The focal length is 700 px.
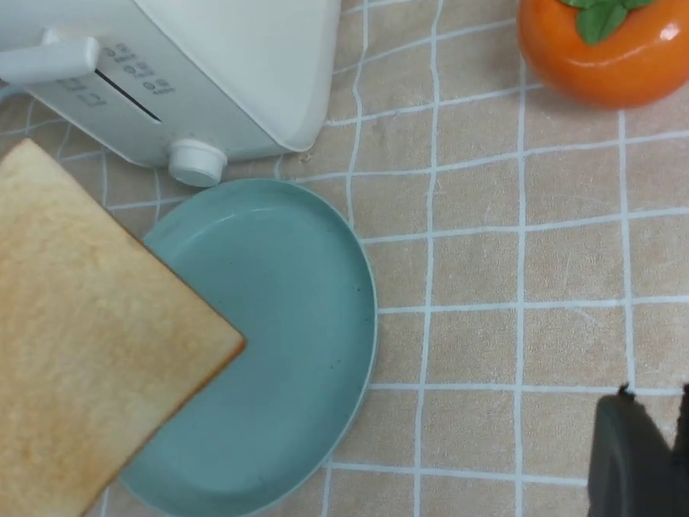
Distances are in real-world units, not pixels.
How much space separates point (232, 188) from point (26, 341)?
0.166 m

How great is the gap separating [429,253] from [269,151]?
108mm

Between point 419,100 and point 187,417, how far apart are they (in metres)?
0.221

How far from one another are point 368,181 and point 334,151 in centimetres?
3.2

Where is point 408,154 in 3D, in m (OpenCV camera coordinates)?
(0.035, -0.057, 0.388)

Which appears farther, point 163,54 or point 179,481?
point 179,481

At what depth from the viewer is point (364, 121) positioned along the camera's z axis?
0.409 metres

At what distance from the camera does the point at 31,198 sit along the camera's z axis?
0.268 m

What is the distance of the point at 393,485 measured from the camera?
333mm

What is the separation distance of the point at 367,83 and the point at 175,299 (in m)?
0.189

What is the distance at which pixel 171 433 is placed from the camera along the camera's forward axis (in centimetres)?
40.0

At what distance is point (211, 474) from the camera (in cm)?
37.9

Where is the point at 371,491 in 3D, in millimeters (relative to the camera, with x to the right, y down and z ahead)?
(13, 113, 337)

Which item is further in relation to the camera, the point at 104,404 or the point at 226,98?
the point at 226,98

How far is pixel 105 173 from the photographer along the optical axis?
0.507 metres

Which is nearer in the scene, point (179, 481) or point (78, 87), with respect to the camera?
point (78, 87)

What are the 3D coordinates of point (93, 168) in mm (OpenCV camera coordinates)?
(-179, -64, 515)

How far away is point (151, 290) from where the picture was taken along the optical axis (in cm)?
29.4

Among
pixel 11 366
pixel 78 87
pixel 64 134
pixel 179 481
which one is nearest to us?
pixel 11 366

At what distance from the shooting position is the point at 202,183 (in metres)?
0.404

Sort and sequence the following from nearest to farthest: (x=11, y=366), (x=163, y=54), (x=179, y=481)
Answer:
(x=11, y=366) → (x=163, y=54) → (x=179, y=481)

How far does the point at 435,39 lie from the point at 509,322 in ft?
0.570

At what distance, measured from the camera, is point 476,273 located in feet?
1.137
